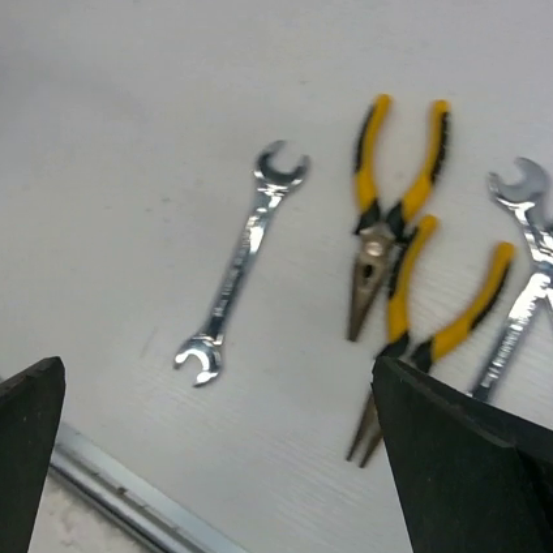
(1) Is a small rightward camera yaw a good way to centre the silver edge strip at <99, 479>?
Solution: no
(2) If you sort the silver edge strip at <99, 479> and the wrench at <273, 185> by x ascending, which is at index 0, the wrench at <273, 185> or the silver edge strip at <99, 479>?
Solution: the silver edge strip
